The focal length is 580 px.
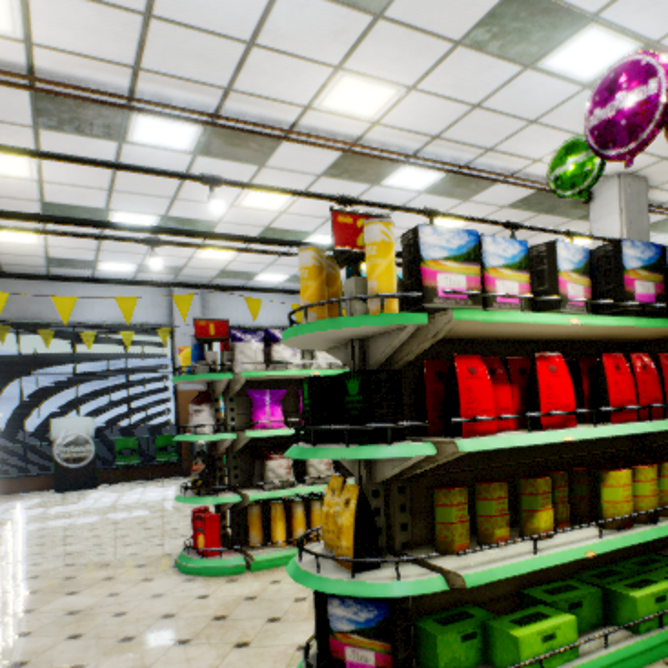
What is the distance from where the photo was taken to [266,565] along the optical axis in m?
5.56

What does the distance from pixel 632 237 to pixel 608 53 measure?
12.2 feet

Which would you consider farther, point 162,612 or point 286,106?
point 286,106

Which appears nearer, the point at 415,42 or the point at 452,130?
the point at 415,42

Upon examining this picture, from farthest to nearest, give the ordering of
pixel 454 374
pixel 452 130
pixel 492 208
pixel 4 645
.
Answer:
1. pixel 492 208
2. pixel 452 130
3. pixel 4 645
4. pixel 454 374

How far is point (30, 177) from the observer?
9.29m

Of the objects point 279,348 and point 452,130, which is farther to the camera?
point 452,130

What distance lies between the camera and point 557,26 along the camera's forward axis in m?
5.67

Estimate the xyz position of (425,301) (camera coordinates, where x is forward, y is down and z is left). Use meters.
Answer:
(2.87, -0.15, -0.46)

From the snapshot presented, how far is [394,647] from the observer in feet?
8.19

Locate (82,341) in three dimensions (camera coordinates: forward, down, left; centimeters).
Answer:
(1499, 32, 580)

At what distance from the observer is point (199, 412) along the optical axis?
5.96 meters

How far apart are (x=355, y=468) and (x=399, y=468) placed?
374 millimetres

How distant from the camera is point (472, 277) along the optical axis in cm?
298

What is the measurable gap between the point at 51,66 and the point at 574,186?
5.18 m

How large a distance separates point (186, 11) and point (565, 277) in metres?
4.26

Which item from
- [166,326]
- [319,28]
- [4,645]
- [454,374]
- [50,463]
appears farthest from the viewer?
[166,326]

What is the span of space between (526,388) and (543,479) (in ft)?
1.65

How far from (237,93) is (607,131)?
13.8 feet

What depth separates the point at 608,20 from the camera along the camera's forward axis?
5566 mm

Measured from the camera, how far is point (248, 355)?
599cm

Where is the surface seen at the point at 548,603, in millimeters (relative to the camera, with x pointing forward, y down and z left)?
(2946, 1506, -1200)

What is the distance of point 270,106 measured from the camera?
7.23 m
